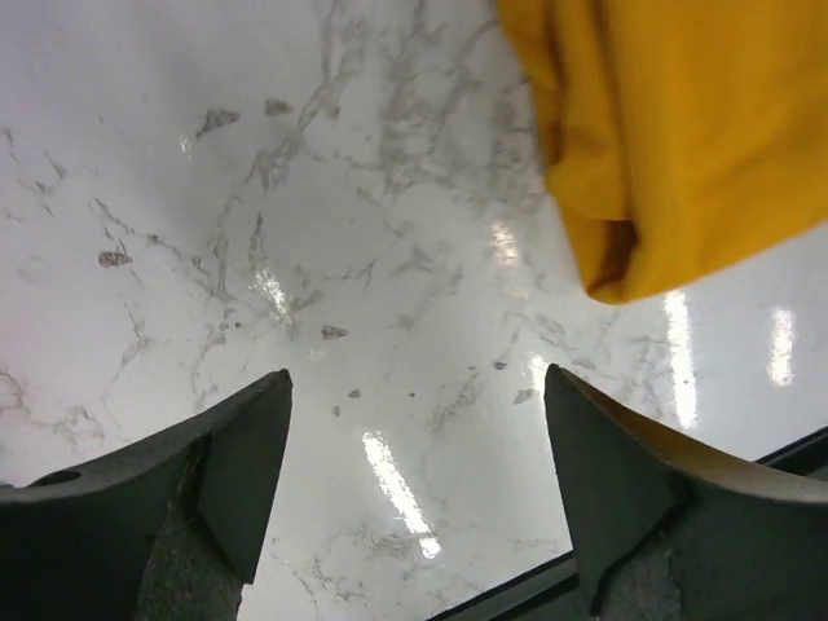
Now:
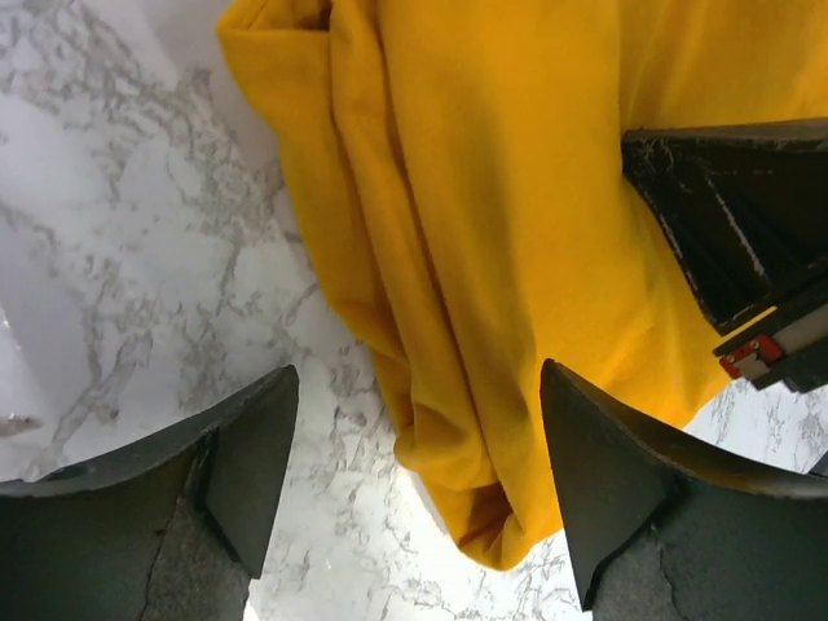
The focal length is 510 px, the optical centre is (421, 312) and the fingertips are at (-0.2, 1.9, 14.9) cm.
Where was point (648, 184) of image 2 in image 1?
out of view
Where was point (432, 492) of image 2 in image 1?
[569, 231]
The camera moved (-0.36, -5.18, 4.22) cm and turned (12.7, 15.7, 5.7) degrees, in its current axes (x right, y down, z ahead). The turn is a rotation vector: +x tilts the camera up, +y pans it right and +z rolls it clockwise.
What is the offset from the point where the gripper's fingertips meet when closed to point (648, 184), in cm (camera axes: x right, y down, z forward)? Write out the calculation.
Match in image 1: out of view, so can't triangulate
Depth by eye ≈ 18.3 cm
Right of the camera = (x - centre x) * depth / focal length = (648 - 421) * 18.3 / 510 = 8.1 cm
Down from the camera = (y - centre y) * depth / focal length = (184 - 312) * 18.3 / 510 = -4.6 cm
Offset = (right, down, depth) - fingertips = (8.1, -4.6, 18.3) - (-0.2, 1.9, 14.9) = (8.3, -6.5, 3.4) cm
Between the fingers? no
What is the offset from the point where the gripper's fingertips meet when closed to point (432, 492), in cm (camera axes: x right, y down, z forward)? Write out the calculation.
Match in image 1: (569, 231)
Lens distortion: small
Corrected for the turn = (569, 231) rotated by (-12.7, -15.7, -5.7) degrees = (421, 339)
Parallax in y = 339 - 492 = -153 px
Pixels from centre = 339 - 312 = 27 px
Depth = (focal length * move down - pixels from centre * move ahead) / parallax = (510 * (-5.18) - 27 * 4.22) / (-153) = (-2641.8 - 113.94) / (-153) = -2755.74 / (-153) = 18.0 cm
Right of the camera = (x - centre x) * depth / focal length = (432 - 421) * 18.0 / 510 = 0.4 cm
Down from the camera = (y - centre y) * depth / focal length = (492 - 312) * 18.0 / 510 = 6.4 cm
Offset = (right, down, depth) - fingertips = (0.4, 6.4, 18.0) - (-0.2, 1.9, 14.9) = (0.6, 4.5, 3.1) cm
Between the fingers? no
